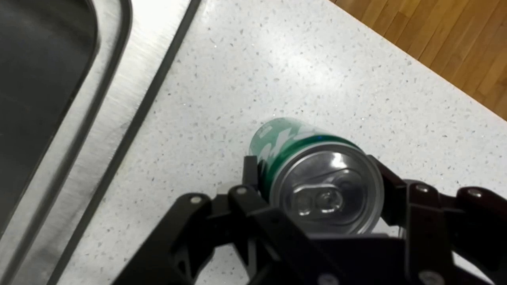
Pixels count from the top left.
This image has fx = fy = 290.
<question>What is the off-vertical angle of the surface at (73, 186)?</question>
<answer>About 89°.</answer>
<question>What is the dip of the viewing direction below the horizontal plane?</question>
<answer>About 79°.</answer>
